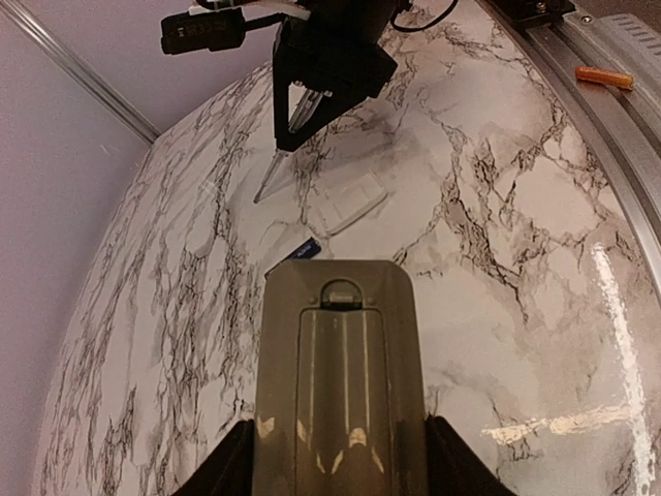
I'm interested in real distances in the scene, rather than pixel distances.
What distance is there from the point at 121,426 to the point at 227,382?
15.3cm

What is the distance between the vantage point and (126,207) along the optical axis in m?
0.566

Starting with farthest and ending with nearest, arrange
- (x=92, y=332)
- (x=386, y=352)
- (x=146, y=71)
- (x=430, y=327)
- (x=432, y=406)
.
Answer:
(x=146, y=71)
(x=92, y=332)
(x=430, y=327)
(x=432, y=406)
(x=386, y=352)

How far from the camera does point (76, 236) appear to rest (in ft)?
1.796

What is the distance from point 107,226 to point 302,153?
1.629 feet

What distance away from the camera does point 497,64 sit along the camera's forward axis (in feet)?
0.783

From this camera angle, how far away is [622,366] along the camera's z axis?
107 millimetres

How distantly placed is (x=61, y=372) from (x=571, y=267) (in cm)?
62.0

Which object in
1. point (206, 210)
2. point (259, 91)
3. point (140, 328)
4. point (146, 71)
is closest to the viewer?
point (140, 328)

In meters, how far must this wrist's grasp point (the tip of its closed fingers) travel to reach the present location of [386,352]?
0.029

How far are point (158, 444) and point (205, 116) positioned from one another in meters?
0.538

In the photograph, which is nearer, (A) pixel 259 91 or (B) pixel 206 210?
(B) pixel 206 210

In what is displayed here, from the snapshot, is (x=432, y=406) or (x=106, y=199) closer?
(x=432, y=406)

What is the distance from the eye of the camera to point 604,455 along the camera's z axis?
9.4 cm

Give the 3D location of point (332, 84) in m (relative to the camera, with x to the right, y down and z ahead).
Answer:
(-0.003, -0.109, 0.206)

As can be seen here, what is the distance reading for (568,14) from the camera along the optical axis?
0.223 meters

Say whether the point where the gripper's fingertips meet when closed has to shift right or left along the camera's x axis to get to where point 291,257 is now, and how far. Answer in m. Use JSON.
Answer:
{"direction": "left", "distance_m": 0.031}

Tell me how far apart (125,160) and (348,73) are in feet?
2.273

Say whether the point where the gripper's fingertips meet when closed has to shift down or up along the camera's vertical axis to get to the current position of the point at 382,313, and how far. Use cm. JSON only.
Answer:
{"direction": "up", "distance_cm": 3.6}

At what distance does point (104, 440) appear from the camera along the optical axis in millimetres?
261

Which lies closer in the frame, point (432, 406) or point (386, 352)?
point (386, 352)

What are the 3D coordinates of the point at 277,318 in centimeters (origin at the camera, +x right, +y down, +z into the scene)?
(-1.7, 1.8, 10.0)

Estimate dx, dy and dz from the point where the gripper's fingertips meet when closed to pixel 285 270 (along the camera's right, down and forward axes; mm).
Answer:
(-17, -48, 16)

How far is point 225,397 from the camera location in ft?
0.693

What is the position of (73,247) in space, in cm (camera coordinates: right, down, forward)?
(-50.1, -1.5, 53.7)

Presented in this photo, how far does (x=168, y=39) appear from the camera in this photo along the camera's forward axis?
169 millimetres

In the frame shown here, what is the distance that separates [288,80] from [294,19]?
1.57 inches
